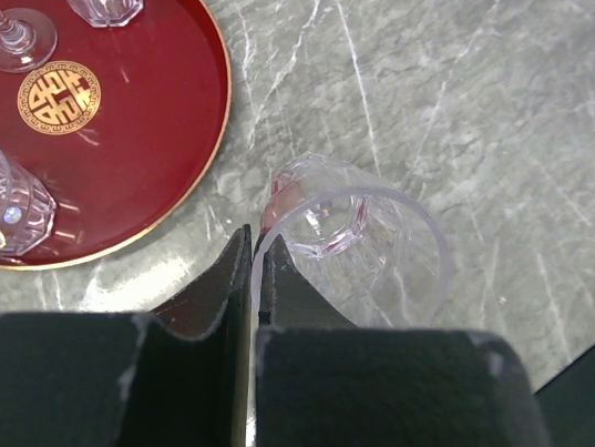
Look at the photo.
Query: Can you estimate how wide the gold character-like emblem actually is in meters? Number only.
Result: 0.071
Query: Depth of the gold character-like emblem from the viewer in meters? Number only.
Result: 0.378
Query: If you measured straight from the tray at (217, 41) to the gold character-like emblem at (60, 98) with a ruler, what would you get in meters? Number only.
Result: 0.147
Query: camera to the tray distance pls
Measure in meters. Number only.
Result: 0.385
